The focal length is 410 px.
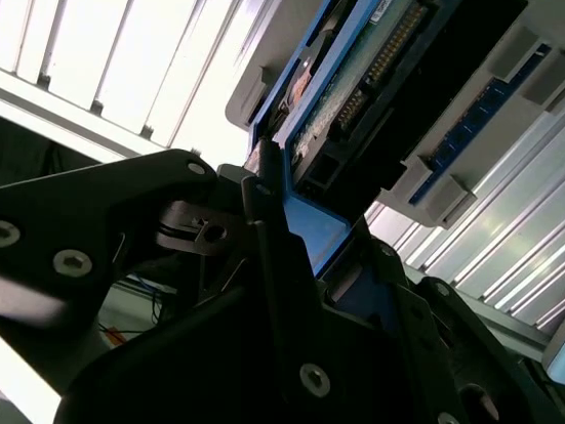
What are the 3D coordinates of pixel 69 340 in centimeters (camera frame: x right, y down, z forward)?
(-3.6, 2.2, 6.8)

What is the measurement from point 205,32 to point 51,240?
0.24 m

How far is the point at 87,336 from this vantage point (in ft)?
0.23

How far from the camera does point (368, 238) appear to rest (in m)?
0.13

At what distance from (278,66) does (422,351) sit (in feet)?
0.79

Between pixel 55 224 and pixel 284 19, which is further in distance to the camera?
pixel 284 19

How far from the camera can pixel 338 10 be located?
194 mm

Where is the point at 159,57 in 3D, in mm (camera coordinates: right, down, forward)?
(-87, -109, 282)

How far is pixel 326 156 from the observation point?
12.6 centimetres

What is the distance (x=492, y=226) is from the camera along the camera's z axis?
14.41 inches

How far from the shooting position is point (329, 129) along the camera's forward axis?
12.4 centimetres

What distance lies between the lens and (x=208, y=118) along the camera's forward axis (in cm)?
30.7

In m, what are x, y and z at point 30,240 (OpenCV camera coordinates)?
(-0.043, 0.005, 0.068)

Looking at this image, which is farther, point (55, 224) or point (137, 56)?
point (137, 56)

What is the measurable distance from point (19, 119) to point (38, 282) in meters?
0.30

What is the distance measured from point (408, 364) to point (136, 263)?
65mm

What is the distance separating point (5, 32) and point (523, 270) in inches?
18.71

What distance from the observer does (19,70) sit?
283 mm

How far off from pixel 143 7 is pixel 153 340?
264mm

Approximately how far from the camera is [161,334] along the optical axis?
6.6cm

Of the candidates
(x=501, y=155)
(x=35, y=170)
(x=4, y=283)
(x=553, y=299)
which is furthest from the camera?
(x=35, y=170)

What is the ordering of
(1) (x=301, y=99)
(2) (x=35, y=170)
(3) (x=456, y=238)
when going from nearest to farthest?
1. (1) (x=301, y=99)
2. (3) (x=456, y=238)
3. (2) (x=35, y=170)
